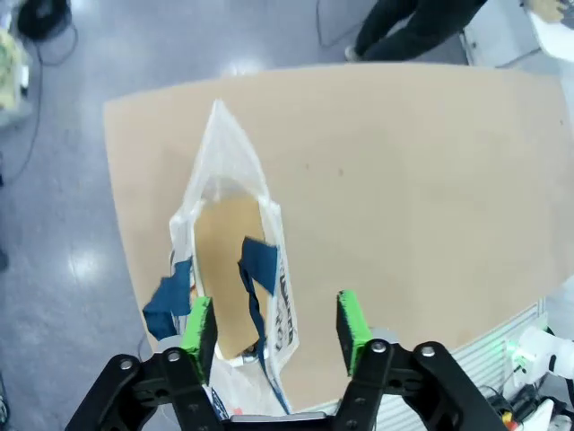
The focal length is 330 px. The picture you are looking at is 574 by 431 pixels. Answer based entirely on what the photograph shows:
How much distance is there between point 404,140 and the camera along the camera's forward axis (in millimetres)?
568

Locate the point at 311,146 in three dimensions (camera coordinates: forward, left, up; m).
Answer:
(0.534, -0.042, 0.123)

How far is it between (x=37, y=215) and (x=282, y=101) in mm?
1489

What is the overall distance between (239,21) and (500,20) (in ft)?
4.854

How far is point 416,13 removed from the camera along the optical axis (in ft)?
2.881

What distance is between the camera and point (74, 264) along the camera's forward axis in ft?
4.422

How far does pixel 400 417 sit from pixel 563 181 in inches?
32.13

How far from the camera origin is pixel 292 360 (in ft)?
1.744

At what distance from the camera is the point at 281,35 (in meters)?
1.450

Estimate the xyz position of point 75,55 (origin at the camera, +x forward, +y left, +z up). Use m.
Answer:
(1.284, 1.100, 0.860)

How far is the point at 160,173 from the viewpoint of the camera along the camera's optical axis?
488 millimetres

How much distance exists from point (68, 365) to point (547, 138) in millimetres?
2245

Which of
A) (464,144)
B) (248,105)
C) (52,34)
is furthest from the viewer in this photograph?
(52,34)

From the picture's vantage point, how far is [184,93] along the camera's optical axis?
0.489 metres

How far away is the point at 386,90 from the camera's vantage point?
0.559 metres

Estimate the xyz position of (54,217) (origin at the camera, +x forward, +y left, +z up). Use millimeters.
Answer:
(1321, 1150, 12)

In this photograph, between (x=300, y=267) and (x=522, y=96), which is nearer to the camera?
(x=300, y=267)

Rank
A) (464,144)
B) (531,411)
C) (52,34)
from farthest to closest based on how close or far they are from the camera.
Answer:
(52,34)
(531,411)
(464,144)

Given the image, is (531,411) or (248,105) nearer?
(248,105)

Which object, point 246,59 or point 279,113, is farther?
point 246,59

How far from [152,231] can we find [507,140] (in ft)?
2.529

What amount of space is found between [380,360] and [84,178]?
1.614 metres

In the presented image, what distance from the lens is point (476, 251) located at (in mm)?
607
